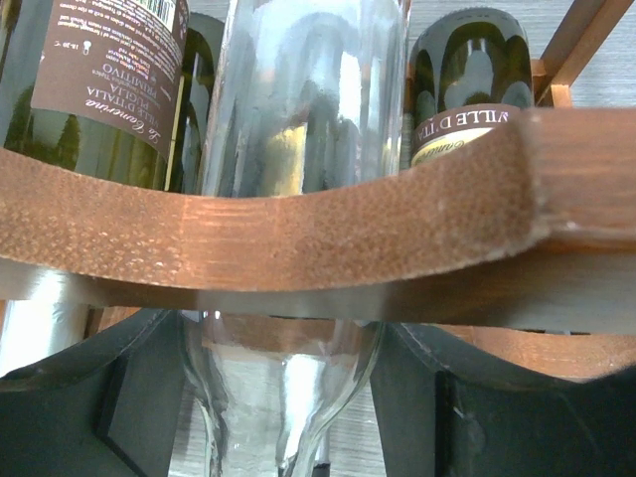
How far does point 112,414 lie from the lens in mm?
76

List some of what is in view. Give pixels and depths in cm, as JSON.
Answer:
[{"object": "rail", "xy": [232, 243], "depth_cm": 7.5}]

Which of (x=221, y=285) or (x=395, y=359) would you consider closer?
(x=221, y=285)

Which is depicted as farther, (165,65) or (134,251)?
(165,65)

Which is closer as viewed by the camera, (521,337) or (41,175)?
(41,175)

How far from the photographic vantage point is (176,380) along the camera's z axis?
123 millimetres

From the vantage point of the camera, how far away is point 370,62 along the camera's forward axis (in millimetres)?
116

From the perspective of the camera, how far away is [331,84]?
0.110 metres

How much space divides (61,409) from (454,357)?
0.228ft

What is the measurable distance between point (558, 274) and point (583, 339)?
0.125 meters

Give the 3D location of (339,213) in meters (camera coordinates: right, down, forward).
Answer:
(0.003, -0.004, 0.071)

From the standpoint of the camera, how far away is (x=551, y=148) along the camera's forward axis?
5.0 centimetres

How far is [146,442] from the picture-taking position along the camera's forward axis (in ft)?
0.316

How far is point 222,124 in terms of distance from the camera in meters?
0.112

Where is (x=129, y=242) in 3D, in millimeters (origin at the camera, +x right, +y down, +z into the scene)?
(-33, 1, 74)

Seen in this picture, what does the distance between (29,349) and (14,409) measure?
0.118m

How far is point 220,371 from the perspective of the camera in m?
0.104

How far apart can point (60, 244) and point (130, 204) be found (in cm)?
1.4
